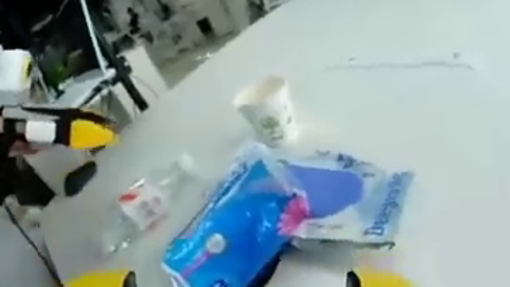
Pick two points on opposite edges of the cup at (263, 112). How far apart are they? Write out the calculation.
True size ≈ 6.1 cm
Endpoints: (244, 117), (291, 106)
Size in pixels = √((291 - 244)² + (117 - 106)²) = 48 px
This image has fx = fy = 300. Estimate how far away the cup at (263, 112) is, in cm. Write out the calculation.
Depth = focal length · true size / size in pixels = 300 · 6.1 / 48 = 38.1 cm
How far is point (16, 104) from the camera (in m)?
0.263
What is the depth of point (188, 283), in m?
0.240
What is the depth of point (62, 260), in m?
0.411
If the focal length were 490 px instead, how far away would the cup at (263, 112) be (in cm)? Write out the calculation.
Depth = focal length · true size / size in pixels = 490 · 6.1 / 48 = 62.3 cm
